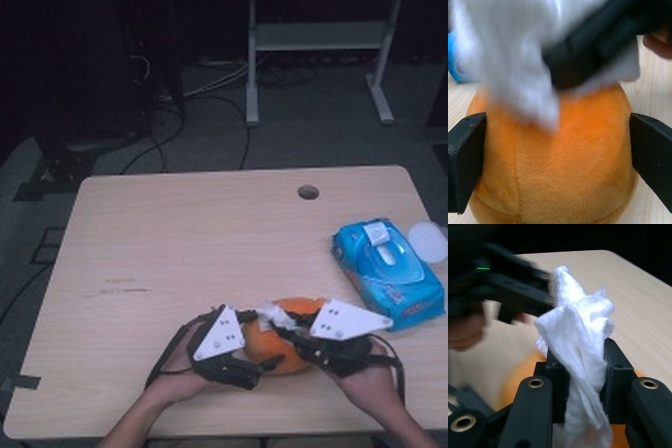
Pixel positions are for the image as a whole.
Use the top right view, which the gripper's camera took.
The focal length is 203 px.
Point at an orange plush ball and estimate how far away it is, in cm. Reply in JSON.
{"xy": [561, 163], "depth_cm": 7.4}
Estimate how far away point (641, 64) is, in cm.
31.2
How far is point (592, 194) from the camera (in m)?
0.074
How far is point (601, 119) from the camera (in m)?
0.081
